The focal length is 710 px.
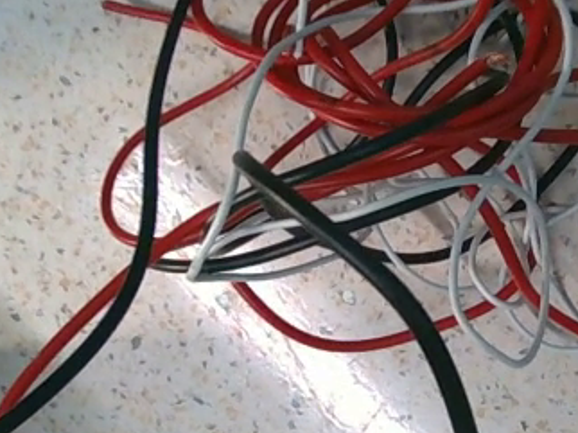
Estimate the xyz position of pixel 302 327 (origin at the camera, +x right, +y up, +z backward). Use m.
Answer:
(0.005, -0.035, -0.219)

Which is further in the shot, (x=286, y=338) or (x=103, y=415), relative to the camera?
(x=103, y=415)

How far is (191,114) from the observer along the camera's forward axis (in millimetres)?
226

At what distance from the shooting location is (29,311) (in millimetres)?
254

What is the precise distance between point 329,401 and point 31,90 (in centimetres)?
14.2

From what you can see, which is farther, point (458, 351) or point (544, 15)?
point (458, 351)

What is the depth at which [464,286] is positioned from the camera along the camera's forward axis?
7.81 inches

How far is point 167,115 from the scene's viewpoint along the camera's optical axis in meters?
0.22

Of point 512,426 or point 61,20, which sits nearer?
point 512,426

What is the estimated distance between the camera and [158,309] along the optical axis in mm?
236

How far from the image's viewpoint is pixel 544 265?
0.587ft

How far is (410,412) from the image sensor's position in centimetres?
21.0

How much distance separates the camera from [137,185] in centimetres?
23.5

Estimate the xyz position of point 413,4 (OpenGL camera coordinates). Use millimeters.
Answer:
(35, 59, -194)

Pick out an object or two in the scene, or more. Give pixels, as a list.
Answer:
- black strand (406, 304)

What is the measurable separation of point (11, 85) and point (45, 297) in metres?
0.07

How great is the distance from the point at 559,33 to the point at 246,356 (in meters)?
0.14

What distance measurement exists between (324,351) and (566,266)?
7.7 centimetres
